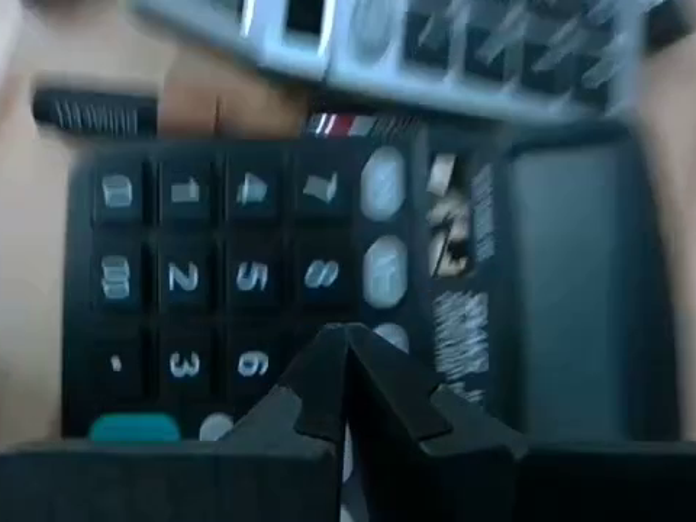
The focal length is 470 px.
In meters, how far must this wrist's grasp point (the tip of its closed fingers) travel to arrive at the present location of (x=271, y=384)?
0.021

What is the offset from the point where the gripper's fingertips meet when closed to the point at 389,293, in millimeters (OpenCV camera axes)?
(9, -12, 5)

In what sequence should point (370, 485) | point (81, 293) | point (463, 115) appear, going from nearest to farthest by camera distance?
point (370, 485), point (81, 293), point (463, 115)

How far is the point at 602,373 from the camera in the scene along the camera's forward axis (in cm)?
11.7

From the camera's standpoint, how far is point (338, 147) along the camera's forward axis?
117mm

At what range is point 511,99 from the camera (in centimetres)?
12.7

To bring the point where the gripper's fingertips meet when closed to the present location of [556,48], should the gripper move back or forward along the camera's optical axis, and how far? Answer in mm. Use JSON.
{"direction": "forward", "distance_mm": 23}

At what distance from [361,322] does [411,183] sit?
3.6 cm

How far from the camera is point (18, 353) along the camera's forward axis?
0.392ft

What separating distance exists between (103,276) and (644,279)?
130mm

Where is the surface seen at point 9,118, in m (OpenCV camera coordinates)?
(-0.094, -0.040, 0.122)

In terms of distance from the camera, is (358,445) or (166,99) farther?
(166,99)

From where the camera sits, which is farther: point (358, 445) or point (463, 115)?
point (463, 115)

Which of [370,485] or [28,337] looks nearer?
[370,485]

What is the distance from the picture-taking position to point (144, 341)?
107 millimetres

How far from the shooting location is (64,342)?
0.346 ft

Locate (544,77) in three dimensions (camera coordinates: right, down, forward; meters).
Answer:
(0.052, -0.049, 0.131)

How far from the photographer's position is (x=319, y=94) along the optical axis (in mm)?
126

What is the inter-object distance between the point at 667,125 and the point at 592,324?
9.6 cm

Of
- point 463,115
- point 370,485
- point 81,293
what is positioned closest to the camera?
point 370,485

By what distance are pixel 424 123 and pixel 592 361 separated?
72 millimetres

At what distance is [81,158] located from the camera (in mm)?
109

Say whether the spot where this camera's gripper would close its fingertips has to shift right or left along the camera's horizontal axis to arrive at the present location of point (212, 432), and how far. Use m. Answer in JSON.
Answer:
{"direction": "left", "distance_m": 0.032}

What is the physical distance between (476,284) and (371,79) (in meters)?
0.057

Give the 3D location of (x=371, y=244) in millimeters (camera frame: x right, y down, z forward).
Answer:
(5, -4, 115)

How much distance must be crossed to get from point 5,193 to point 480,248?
0.128 metres

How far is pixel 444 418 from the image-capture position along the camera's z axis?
0.213 ft
